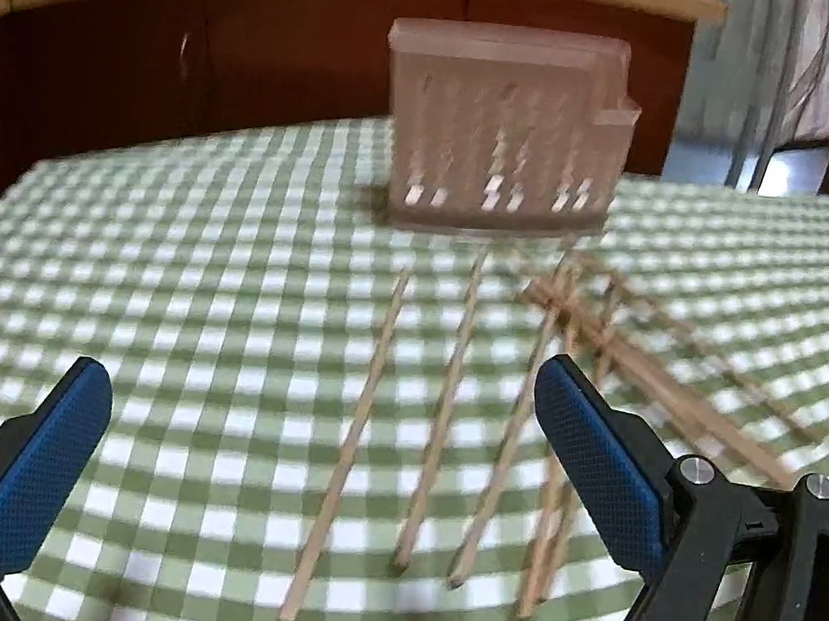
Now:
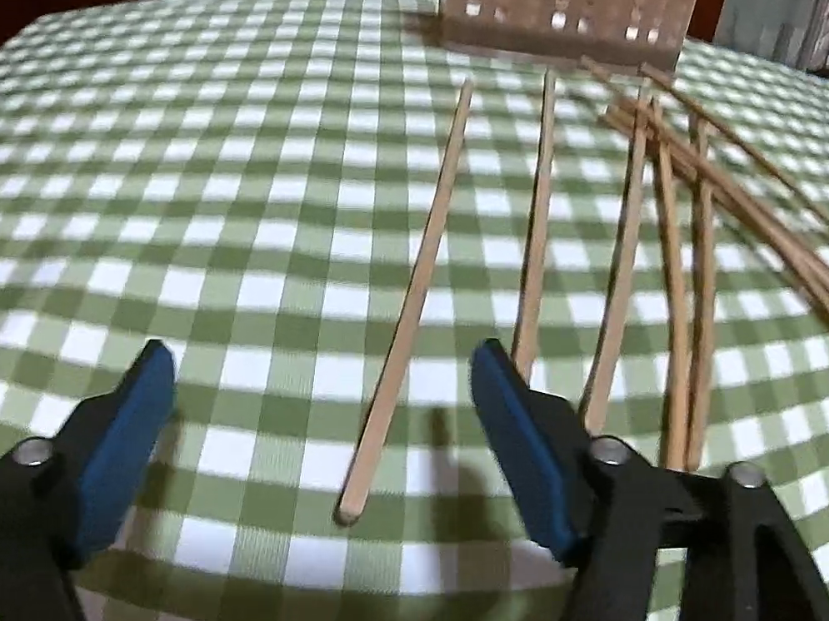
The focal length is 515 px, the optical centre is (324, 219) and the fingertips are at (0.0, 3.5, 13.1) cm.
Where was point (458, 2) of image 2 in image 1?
[402, 189]
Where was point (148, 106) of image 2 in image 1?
[138, 289]
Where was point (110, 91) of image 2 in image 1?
[104, 268]
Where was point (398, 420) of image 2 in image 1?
[322, 560]
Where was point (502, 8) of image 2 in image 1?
[441, 192]
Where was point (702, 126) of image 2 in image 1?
[615, 293]
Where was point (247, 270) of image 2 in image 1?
[219, 450]
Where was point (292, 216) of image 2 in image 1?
[253, 405]
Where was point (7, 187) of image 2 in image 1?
[24, 357]
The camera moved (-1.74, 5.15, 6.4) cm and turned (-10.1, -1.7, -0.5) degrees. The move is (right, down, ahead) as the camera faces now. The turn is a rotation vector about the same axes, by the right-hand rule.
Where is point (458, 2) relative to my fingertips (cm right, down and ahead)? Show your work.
Same point in image 1: (402, 189)
Lens distortion: too large to triangulate
Estimated depth: about 29.5 cm
Right of the camera: about 8.4 cm
Down from the camera: about -13.6 cm
From the fingertips = (right, down, depth) - fingertips = (8.4, -13.6, 29.5) - (0.0, 3.5, 13.1) = (8.4, -17.1, 16.4) cm
Is that point where the fingertips would close? no
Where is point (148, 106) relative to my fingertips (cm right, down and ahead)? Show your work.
Same point in image 1: (138, 289)
Lens distortion: too large to triangulate
Estimated depth: about 27.8 cm
Right of the camera: about -10.0 cm
Down from the camera: about -6.5 cm
From the fingertips = (right, down, depth) - fingertips = (-10.0, -6.5, 27.8) - (0.0, 3.5, 13.1) = (-10.0, -10.0, 14.7) cm
Is that point where the fingertips would close? no
